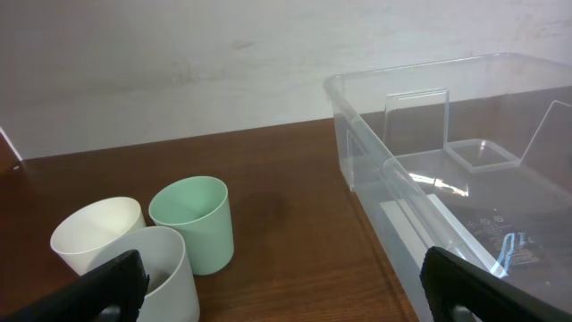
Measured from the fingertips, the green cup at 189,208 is 25.8 cm away.
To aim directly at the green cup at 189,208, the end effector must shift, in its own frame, down.
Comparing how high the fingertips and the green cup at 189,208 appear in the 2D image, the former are lower.
